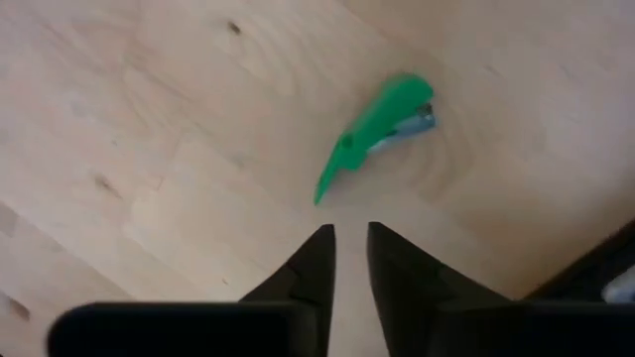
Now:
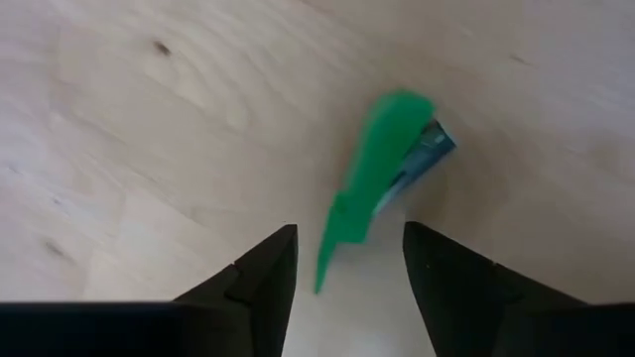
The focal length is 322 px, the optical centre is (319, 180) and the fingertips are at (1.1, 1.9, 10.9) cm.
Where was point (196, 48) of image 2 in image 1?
[263, 32]
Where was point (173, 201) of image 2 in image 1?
[220, 149]
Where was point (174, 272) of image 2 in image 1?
[210, 209]
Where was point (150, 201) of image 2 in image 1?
[200, 148]
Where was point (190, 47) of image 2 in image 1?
[258, 30]
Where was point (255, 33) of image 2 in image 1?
[310, 26]
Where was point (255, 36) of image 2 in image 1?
[309, 28]
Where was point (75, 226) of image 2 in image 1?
[128, 164]
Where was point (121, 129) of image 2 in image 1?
[187, 87]
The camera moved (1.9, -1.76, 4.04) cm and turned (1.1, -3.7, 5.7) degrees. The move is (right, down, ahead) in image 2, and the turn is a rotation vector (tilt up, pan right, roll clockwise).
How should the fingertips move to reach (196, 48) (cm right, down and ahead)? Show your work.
Same point in image 1: (263, 32)
Lens distortion: small
With the camera's turn undone = (263, 32) rotated by (-1.1, 3.7, -5.7) degrees = (271, 46)
Shift in x = 271 − 196 = 75 px
Pixels from centre = 271 − 319 = -48 px
Depth = (focal length × move right − pixels from centre × move ahead) / shift = (322 × 1.9 − (-48) × 4.04) / 75 = (611.8 − (-193.92)) / 75 = 805.72 / 75 = 10.7 cm
Right of the camera = (x − centre x) × depth / focal length = (196 − 319) × 10.7 / 322 = -4.1 cm
Down from the camera = (y − centre y) × depth / focal length = (48 − 180) × 10.7 / 322 = -4.4 cm
From the fingertips = (right, down, depth) − fingertips = (-4.1, -4.4, 10.7) − (1.1, 1.9, 10.9) = (-5.2, -6.3, -0.2) cm
Between the fingers? no
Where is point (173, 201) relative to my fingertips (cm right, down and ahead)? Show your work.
Same point in image 1: (220, 149)
Lens distortion: small
With the camera's turn undone = (220, 149) rotated by (-1.1, 3.7, -5.7) degrees = (240, 164)
Shift in x = 240 − 173 = 67 px
Pixels from centre = 240 − 319 = -79 px
Depth = (focal length × move right − pixels from centre × move ahead) / shift = (322 × 1.9 − (-79) × 4.04) / 67 = (611.8 − (-319.16)) / 67 = 930.96 / 67 = 13.9 cm
Right of the camera = (x − centre x) × depth / focal length = (173 − 319) × 13.9 / 322 = -6.3 cm
Down from the camera = (y − centre y) × depth / focal length = (201 − 180) × 13.9 / 322 = 0.9 cm
From the fingertips = (right, down, depth) − fingertips = (-6.3, 0.9, 13.9) − (1.1, 1.9, 10.9) = (-7.4, -1.0, 3.0) cm
Between the fingers? no
